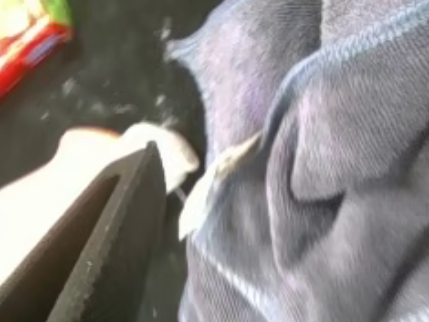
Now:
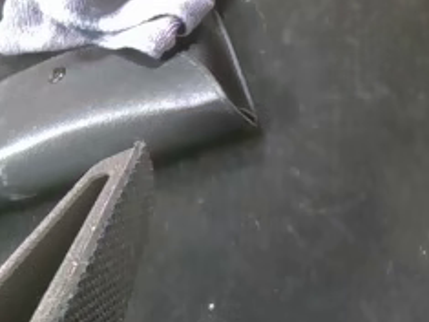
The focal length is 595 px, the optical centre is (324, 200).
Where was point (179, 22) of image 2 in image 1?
out of view
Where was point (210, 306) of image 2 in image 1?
out of view
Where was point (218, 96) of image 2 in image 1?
out of view
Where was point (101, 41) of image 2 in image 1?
out of view
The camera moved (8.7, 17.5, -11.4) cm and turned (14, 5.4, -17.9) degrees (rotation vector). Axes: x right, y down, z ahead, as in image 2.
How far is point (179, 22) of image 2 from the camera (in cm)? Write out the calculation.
Same point in image 1: out of view, so can't triangulate
Estimated depth ~ 28.8 cm
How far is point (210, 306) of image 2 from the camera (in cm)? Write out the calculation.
Same point in image 1: out of view, so can't triangulate
Estimated depth ~ 29.3 cm
